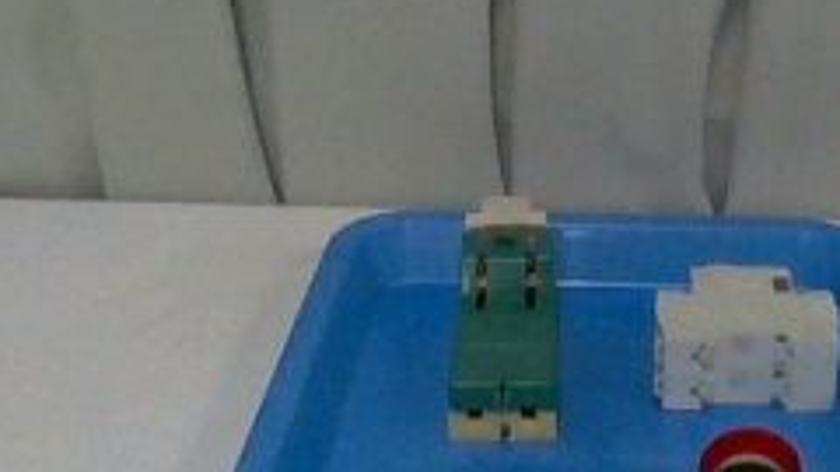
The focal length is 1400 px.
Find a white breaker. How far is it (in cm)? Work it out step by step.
Position in the image: (754, 340)
Edge pixels: (656, 339), (838, 339)
Size in pixels = 838 - 656 = 182 px
Real size ~ 7.6 cm
Depth = focal length * real size / size in pixels = 1400 * 7.6 / 182 = 58.5 cm
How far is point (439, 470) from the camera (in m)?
0.557
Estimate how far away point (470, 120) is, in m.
0.720
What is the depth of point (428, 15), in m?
0.685
